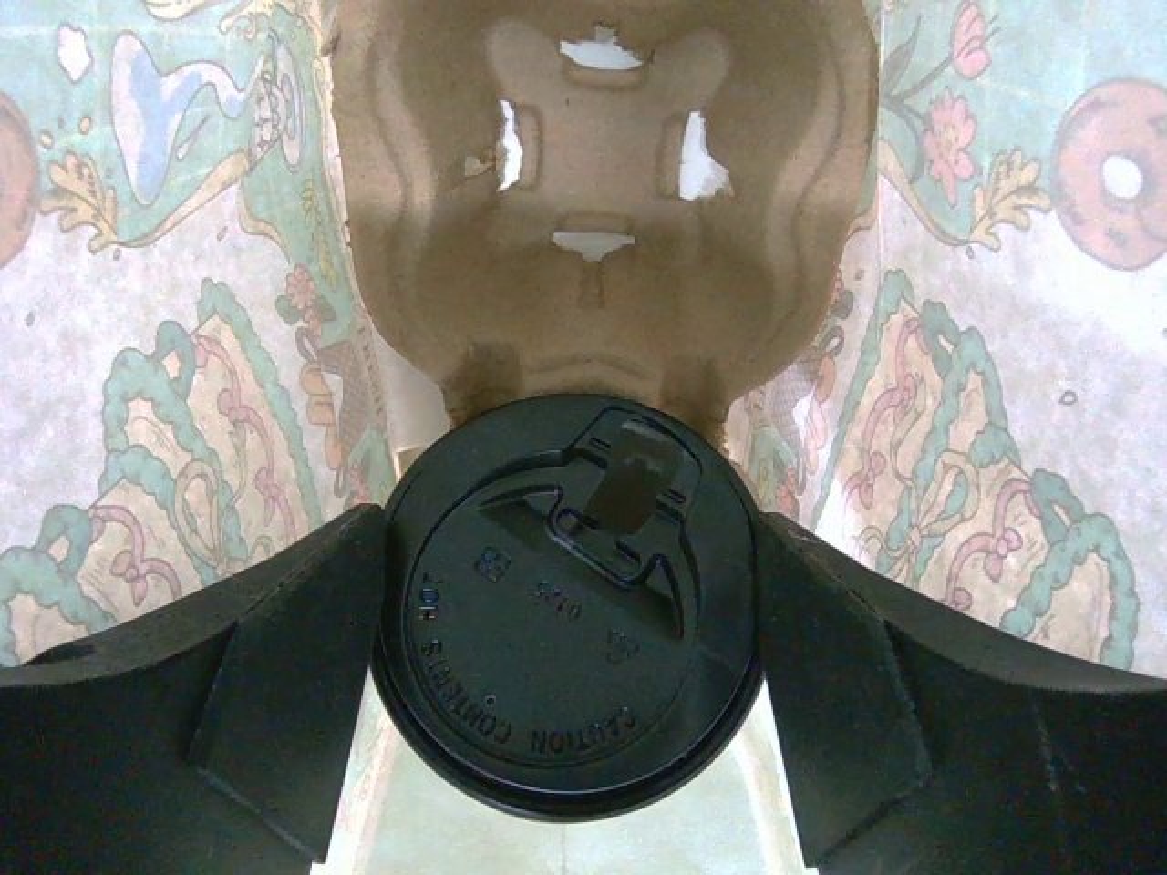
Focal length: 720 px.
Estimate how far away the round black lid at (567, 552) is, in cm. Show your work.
Actual span ≈ 7.3 cm
Opposite edges: (567, 396), (567, 819)
Span in the image = 819 - 396 = 423 px
Depth = focal length × actual span / span in the image = 720 × 7.3 / 423 = 12.4 cm
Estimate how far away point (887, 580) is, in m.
0.102
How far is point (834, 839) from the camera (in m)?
0.098
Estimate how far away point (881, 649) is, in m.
0.083
